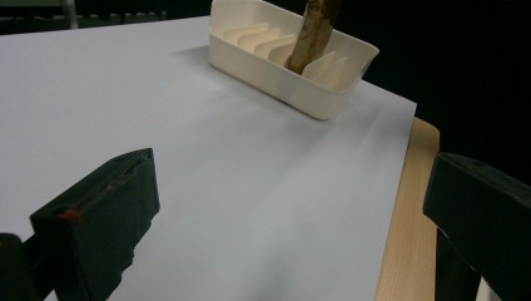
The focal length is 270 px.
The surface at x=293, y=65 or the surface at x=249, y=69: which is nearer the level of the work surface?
The surface at x=249, y=69 is lower.

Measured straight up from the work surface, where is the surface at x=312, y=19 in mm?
It's 114 mm up.

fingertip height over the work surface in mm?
I'd estimate 105 mm.

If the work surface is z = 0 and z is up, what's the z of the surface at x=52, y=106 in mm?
It's 0 mm up.

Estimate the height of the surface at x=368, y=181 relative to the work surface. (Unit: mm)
It's 0 mm up.

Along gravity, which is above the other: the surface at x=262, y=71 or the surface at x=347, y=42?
It's the surface at x=347, y=42.

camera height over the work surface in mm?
The camera is at 174 mm.

